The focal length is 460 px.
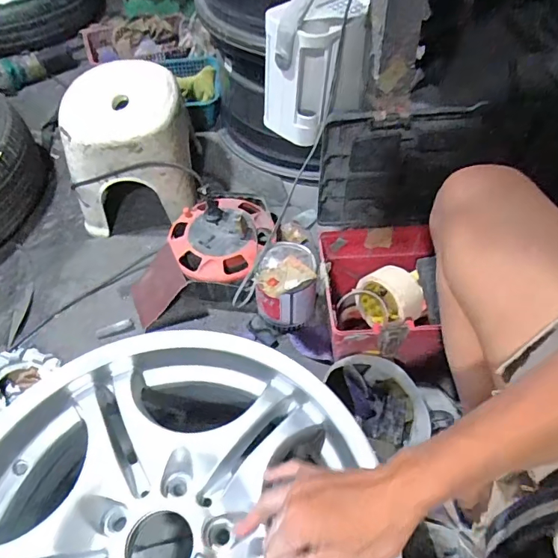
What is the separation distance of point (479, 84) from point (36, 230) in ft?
3.372

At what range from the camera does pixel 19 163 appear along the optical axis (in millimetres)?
915

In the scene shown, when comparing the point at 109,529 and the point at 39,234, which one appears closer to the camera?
the point at 109,529

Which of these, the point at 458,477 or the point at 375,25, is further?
the point at 375,25

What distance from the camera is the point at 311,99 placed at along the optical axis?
0.624 m

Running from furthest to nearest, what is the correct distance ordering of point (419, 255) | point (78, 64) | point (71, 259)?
1. point (78, 64)
2. point (71, 259)
3. point (419, 255)

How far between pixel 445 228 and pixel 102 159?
1.982 ft

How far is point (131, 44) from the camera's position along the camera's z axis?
48.57 inches

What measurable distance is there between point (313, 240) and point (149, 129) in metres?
0.375

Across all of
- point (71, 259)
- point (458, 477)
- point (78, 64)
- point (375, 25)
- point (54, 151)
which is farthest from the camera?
point (78, 64)

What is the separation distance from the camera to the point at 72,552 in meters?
0.452

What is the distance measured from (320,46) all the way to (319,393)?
40.8 cm

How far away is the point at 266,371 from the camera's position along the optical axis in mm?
563

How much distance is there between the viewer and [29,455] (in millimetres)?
538

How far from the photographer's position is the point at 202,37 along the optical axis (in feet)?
3.696

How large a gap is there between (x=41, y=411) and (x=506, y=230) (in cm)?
54.8

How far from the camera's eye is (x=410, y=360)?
725 millimetres

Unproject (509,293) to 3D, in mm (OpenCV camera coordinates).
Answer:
(210, 13, 416)

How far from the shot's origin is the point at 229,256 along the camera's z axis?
0.796m

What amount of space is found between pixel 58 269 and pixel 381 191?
0.614 m

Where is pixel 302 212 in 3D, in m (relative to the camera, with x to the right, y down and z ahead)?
(0.049, -0.140, 0.958)

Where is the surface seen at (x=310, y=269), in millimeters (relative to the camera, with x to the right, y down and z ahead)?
(49, -15, 719)
